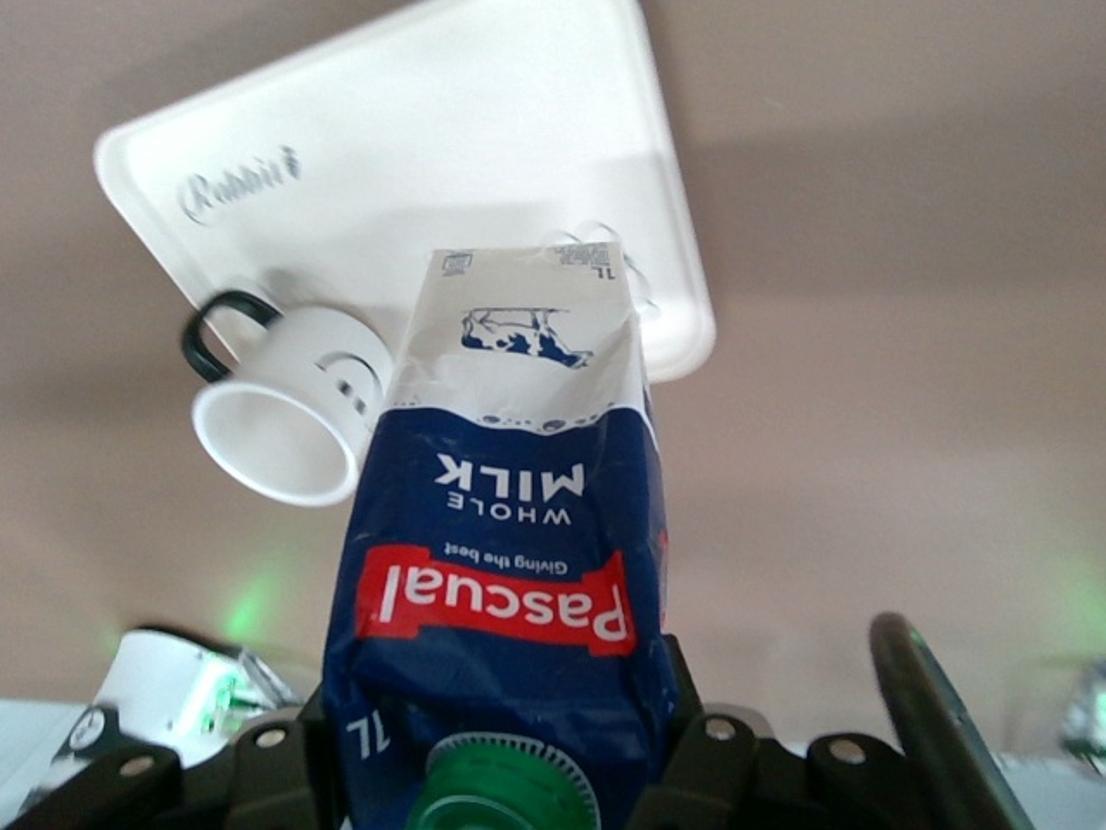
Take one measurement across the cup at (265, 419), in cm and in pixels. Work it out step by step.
Actual size ~ 11.2 cm
Edges: (245, 484), (302, 306)
Apparent size = sqrt((302 - 245)**2 + (484 - 306)**2) = 187 px
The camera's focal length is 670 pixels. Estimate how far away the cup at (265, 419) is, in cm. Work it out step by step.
Distance = focal length * actual size / apparent size = 670 * 11.2 / 187 = 40.1 cm
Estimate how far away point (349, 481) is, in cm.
38.8
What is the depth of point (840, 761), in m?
0.101
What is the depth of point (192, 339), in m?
0.363
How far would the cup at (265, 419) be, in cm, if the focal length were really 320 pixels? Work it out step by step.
Distance = focal length * actual size / apparent size = 320 * 11.2 / 187 = 19.2 cm
